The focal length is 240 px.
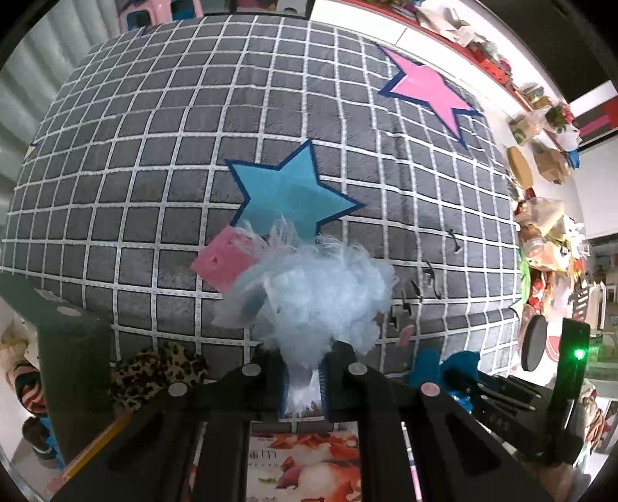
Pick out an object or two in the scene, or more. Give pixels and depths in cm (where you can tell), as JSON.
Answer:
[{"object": "pink block", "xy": [224, 262], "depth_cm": 17.5}, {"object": "dark green box", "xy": [70, 348]}, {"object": "grey checked cloth", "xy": [152, 152], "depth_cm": 19.2}, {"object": "blue fabric", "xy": [437, 367]}]

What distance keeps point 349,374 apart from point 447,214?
25.5 cm

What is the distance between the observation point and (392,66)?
280 mm

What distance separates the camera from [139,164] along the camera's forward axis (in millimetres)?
187

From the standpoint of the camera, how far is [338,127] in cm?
23.9

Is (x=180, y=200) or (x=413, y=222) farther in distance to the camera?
(x=413, y=222)

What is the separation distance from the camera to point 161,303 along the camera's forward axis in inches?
6.94

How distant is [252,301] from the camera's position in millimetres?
100

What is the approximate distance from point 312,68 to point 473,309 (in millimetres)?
373

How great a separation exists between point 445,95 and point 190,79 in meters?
0.393

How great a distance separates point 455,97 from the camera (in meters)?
0.309

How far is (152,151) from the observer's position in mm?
192

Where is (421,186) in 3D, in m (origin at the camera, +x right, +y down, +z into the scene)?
(0.131, -0.077, 0.252)

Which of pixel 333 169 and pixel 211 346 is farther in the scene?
pixel 333 169

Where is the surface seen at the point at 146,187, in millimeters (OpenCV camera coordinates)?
(-155, -63, 187)

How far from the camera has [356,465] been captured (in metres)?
0.132

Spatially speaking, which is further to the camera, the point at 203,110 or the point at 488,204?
the point at 488,204

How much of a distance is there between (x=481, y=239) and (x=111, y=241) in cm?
43.4
